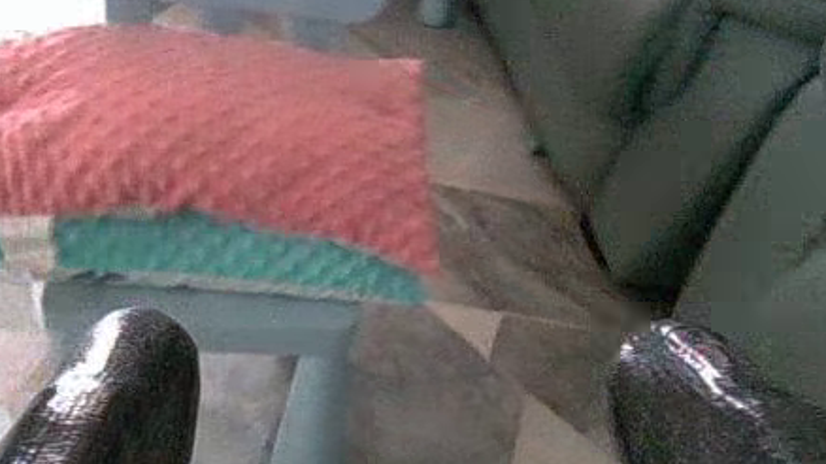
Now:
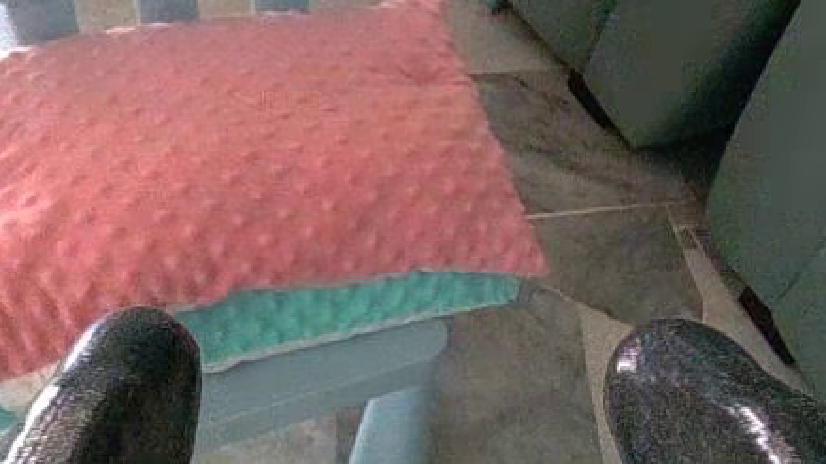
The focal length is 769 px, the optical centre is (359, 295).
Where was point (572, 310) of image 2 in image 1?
[519, 397]
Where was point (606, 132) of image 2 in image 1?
[599, 269]
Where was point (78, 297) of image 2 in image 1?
[71, 169]
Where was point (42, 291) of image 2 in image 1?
[49, 158]
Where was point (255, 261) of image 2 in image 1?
[203, 183]
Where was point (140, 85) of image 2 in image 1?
[169, 55]
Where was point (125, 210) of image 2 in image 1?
[124, 120]
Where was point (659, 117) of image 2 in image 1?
[636, 255]
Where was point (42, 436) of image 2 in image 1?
on the gripper
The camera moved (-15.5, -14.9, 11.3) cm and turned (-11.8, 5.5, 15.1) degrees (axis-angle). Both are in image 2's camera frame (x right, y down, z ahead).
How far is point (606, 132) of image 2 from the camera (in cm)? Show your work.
In image 1: (599, 269)
Lens distortion: small
Corrected for the turn = (599, 269) rotated by (11.8, -5.5, -15.1) degrees = (492, 58)
Shift in x = 492 − 606 = -114 px
Pixels from centre = 492 − 359 = 133 px
Depth = (focal length × move right − pixels from centre × move ahead) ÷ shift = (769 × (-15.5) − 133 × 11.3) ÷ (-114) = (-11919.5 − 1502.9) ÷ (-114) = -13422.4 ÷ (-114) = 117.7 cm
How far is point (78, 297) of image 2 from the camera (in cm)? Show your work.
In image 1: (71, 169)
Lens distortion: small
Corrected for the turn = (71, 169) rotated by (11.8, -5.5, -15.1) degrees = (-80, 90)
Shift in y = 90 − 297 = -207 px
Pixels from centre = 90 − 295 = -205 px
Depth = (focal length × move down − pixels from centre × move ahead) ÷ shift = (769 × (-14.9) − (-205) × 11.3) ÷ (-207) = (-11458.1 − (-2316.5)) ÷ (-207) = -9141.6 ÷ (-207) = 44.2 cm
